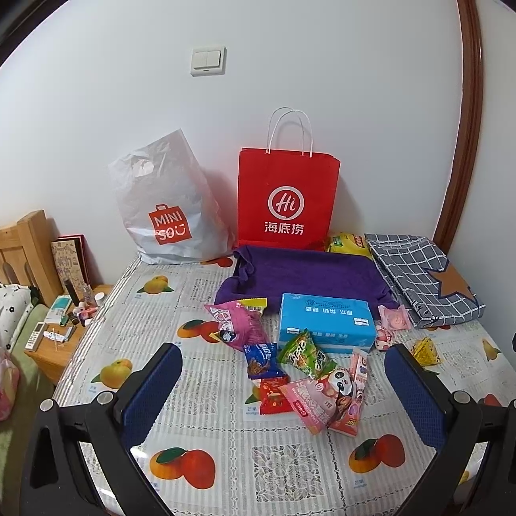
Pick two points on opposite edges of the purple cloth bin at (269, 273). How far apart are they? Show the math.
Real span ≈ 33.3 cm
Edge pixels: (230, 277), (389, 289)
Span in pixels = √((389 − 230)² + (289 − 277)²) = 159 px
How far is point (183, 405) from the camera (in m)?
0.273
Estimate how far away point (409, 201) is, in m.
0.682
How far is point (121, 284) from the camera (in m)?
0.472
